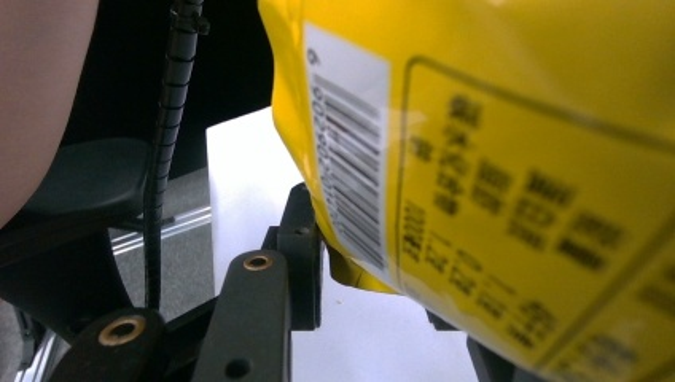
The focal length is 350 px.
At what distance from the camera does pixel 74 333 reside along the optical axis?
296 millimetres

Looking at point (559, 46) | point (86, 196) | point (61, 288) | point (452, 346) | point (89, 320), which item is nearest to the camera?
point (559, 46)

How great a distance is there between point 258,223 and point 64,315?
0.600 ft

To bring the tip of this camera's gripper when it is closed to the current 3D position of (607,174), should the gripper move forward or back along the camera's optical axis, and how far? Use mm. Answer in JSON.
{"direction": "back", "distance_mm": 76}

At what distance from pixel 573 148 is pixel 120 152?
28.2 cm

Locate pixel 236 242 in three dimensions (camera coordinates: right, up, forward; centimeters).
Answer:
(-7.3, -3.8, 25.3)

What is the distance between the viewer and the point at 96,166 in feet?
0.774

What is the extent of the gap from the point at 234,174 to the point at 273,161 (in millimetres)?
35

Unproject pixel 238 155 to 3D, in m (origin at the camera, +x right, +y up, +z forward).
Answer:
(-0.093, 0.033, 0.325)

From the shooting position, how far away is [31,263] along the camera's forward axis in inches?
8.99

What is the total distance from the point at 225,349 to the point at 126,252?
4.234 ft

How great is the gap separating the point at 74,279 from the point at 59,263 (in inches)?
0.93

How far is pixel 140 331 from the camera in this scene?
6.1 centimetres

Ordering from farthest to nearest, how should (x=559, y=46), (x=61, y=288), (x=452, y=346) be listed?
(x=61, y=288) → (x=452, y=346) → (x=559, y=46)

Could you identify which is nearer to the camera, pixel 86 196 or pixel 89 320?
pixel 86 196

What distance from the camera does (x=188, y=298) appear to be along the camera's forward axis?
97.9cm

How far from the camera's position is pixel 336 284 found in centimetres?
21.4

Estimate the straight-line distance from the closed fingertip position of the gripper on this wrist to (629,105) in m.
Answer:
0.082

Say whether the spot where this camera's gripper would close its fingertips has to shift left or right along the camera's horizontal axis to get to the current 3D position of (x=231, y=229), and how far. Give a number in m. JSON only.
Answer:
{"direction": "left", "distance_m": 0.089}

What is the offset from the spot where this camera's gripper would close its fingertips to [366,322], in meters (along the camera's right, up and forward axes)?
(0.008, -0.068, 0.082)

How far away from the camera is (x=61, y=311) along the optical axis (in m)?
0.275

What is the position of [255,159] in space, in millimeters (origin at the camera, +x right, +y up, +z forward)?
(-74, 28, 315)

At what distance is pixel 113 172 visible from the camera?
0.231m

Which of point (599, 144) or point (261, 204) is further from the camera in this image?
point (261, 204)

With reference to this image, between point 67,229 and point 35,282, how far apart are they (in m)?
0.071

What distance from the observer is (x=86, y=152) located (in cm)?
24.8
